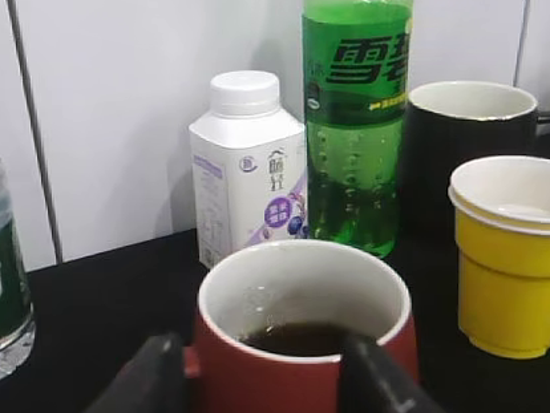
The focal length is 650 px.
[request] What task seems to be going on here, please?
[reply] Grasping the red cup
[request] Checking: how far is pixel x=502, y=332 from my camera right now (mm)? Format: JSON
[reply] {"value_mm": 331}
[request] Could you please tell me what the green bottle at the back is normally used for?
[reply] It is normally used for holding a soft drink.
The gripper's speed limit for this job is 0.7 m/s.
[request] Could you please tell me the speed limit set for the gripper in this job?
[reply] The gripper's speed limit is 0.7 m/s.
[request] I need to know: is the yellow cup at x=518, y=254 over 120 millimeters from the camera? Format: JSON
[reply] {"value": true}
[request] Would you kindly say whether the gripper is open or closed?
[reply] It is open
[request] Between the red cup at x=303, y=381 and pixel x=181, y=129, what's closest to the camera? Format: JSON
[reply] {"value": "red cup at x=303, y=381"}
